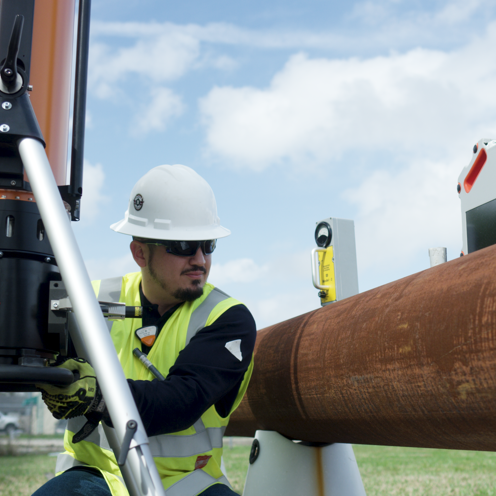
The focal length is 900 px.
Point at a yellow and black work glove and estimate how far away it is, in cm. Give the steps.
Position in the image: (77, 397)
Edge pixels: (62, 362), (91, 432)
Size in pixels = √((91 - 62)² + (432 - 362)²) = 76 px
Real size ≈ 15.6 cm
Depth = focal length · real size / size in pixels = 900 · 15.6 / 76 = 184.7 cm
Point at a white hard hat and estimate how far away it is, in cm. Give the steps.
Position in the image: (171, 207)
Edge pixels: (128, 205), (216, 209)
Size in pixels = √((216 - 128)² + (209 - 205)²) = 88 px
Real size ≈ 24.4 cm
Depth = focal length · real size / size in pixels = 900 · 24.4 / 88 = 249.5 cm
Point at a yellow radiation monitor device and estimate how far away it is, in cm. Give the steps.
Position in the image: (334, 260)
Edge pixels: (333, 302), (335, 217)
Size in pixels = √((335 - 333)² + (302 - 217)²) = 85 px
Real size ≈ 31.2 cm
Depth = focal length · real size / size in pixels = 900 · 31.2 / 85 = 330.4 cm
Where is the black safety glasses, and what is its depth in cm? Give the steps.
Position in the image: (185, 246)
Edge pixels: (144, 242), (214, 248)
Size in pixels = √((214 - 144)² + (248 - 242)²) = 70 px
Real size ≈ 18.9 cm
Depth = focal length · real size / size in pixels = 900 · 18.9 / 70 = 243.0 cm
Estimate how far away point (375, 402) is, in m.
1.99
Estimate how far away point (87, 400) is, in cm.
183.2
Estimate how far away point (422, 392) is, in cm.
185.6
